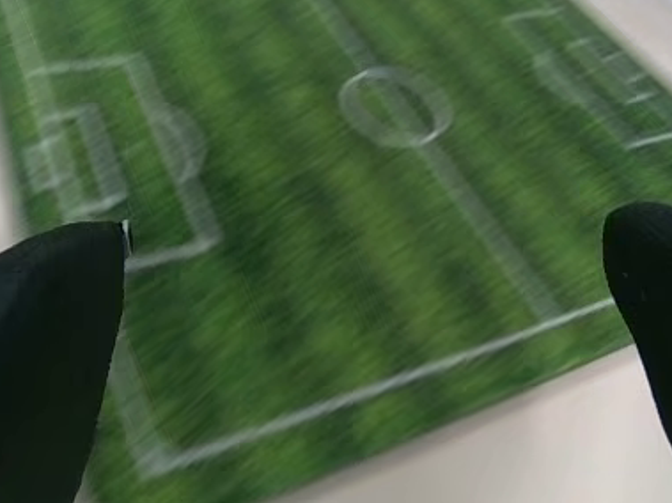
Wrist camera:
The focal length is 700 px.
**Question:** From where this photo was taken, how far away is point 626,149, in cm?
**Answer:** 23.2cm.

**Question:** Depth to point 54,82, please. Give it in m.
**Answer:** Close to 0.201m.

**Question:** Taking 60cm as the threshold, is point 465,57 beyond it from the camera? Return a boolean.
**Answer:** false

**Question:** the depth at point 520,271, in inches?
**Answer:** 7.4in from the camera.

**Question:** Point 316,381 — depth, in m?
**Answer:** Roughly 0.157m from the viewpoint.

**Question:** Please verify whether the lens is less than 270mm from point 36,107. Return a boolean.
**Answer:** true

